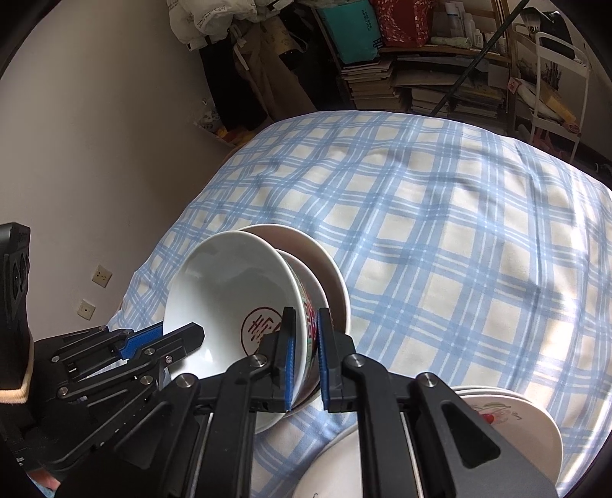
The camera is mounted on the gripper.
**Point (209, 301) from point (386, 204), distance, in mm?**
178 millimetres

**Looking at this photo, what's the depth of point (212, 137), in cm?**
102.2 centimetres

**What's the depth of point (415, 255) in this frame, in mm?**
176 millimetres

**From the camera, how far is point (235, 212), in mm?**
301 millimetres

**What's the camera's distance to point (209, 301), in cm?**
15.1 centimetres

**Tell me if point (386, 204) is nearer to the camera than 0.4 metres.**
Yep

